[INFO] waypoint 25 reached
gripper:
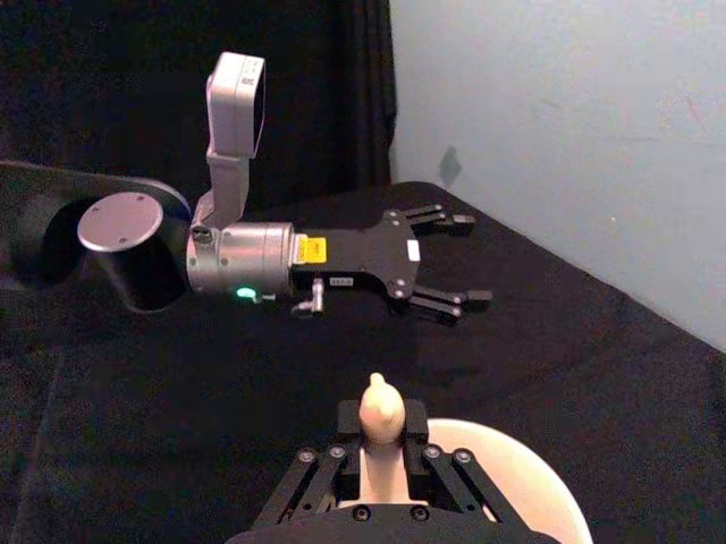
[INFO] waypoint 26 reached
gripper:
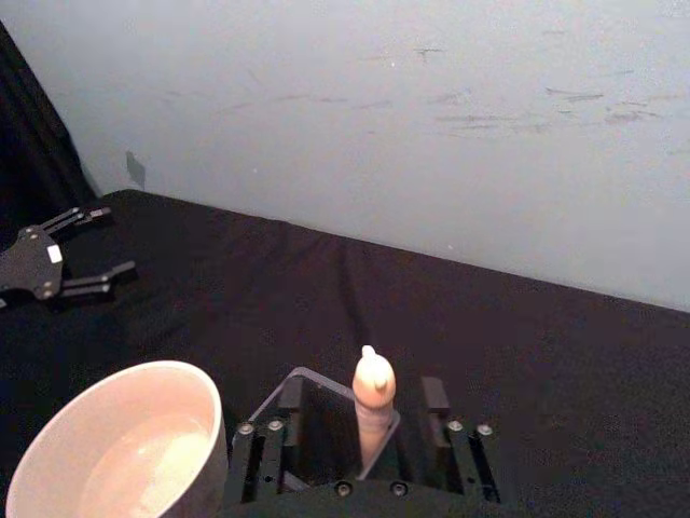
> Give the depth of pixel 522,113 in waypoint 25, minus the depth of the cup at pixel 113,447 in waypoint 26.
268 millimetres
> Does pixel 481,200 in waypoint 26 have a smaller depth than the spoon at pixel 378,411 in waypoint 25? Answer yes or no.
no
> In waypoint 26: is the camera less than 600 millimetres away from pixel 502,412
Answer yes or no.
yes
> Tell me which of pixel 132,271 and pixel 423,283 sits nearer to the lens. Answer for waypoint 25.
pixel 132,271
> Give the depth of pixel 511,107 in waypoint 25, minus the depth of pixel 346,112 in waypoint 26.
148 millimetres
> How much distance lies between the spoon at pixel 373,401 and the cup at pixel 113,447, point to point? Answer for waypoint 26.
257 millimetres
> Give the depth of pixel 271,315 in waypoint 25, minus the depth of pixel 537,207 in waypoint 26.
108 millimetres
